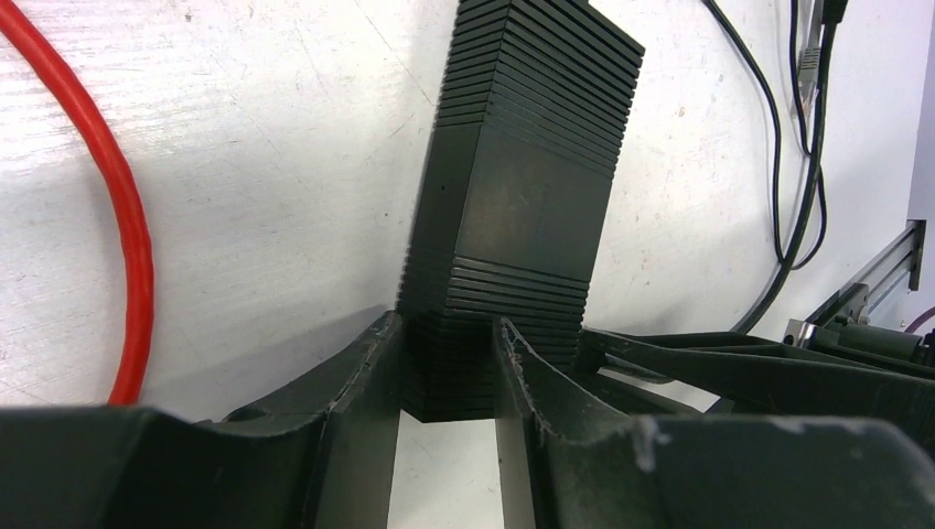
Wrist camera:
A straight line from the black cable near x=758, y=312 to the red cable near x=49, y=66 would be 38.2 cm long.
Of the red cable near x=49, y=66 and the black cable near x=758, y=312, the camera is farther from the black cable.
